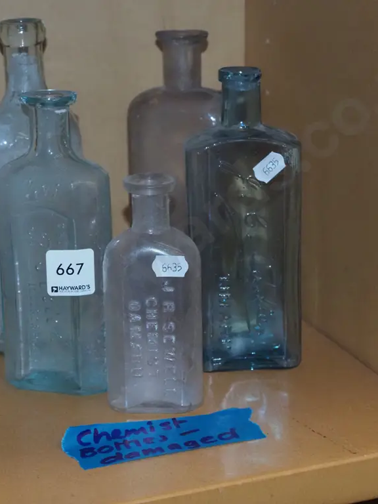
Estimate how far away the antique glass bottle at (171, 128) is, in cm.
76.6
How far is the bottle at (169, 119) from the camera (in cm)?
76.6
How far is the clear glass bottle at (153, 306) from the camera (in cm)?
64.3
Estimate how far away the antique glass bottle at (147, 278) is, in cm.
64.3
